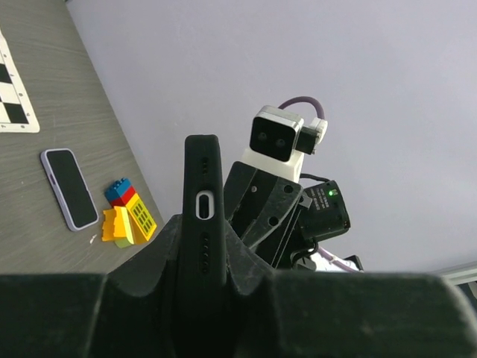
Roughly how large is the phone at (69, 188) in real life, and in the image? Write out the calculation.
Physical size ~ 15.1 cm
Opposite edges: (54, 149), (85, 226)
Apparent size = sqrt((85 - 54)**2 + (226 - 149)**2) = 83 px
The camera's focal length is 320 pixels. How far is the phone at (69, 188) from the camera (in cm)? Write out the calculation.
Distance from the camera = focal length * physical size / apparent size = 320 * 15.1 / 83 = 58.2 cm
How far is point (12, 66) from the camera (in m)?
0.571
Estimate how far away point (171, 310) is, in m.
0.077
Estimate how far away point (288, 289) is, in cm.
3.4
